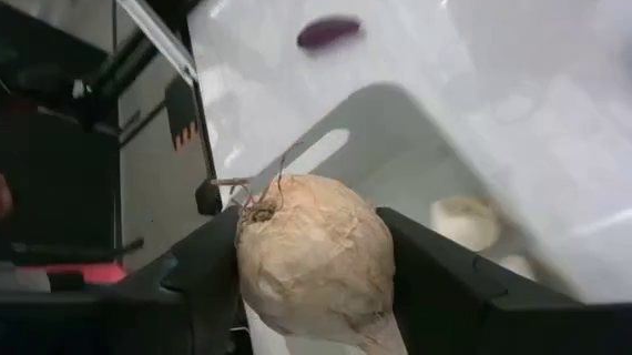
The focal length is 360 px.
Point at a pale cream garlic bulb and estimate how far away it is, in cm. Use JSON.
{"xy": [315, 242], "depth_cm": 8.1}
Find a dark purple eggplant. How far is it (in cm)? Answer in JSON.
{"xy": [335, 27], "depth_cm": 31.0}
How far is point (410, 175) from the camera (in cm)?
24.1
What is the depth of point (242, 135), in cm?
36.7
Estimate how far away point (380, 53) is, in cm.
28.6
